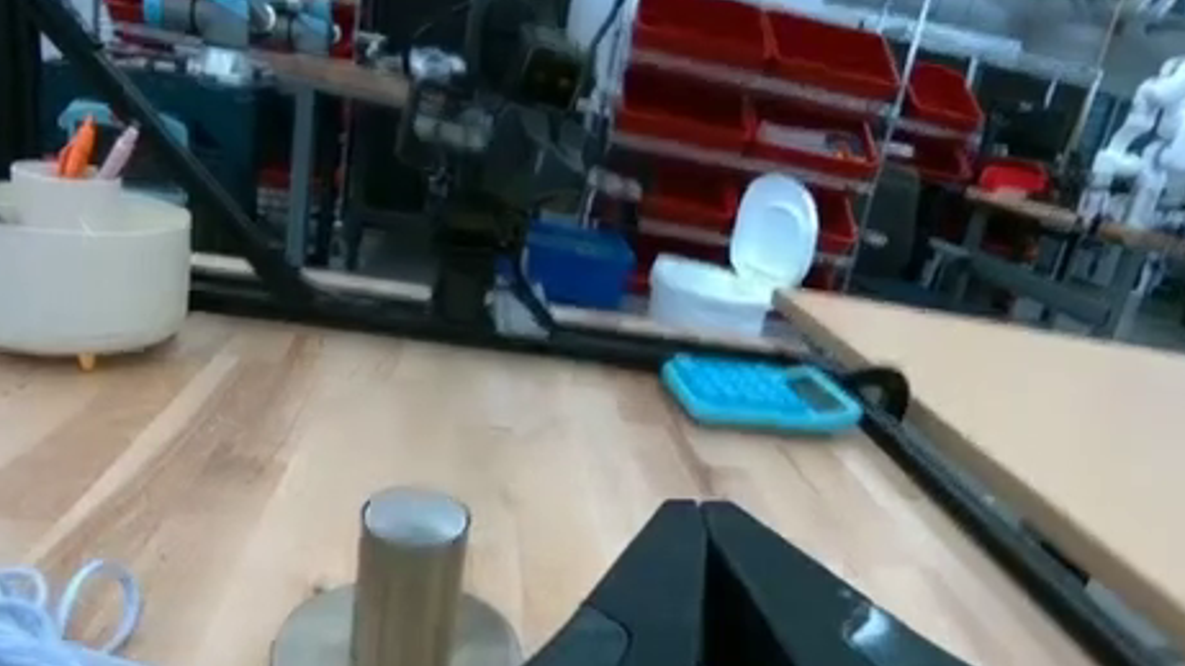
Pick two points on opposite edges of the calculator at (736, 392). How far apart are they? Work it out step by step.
Real span ≈ 16.5 cm
Endpoints: (667, 386), (857, 405)
Apparent span = √((857 - 667)² + (405 - 386)²) = 191 px
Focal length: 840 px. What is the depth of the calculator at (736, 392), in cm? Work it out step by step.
Depth = focal length · real span / apparent span = 840 · 16.5 / 191 = 72.6 cm
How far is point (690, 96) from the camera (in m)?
3.307
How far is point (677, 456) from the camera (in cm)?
61.4
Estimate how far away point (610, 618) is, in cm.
7.2
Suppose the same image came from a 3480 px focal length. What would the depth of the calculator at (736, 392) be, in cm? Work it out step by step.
Depth = focal length · real span / apparent span = 3480 · 16.5 / 191 = 300.6 cm
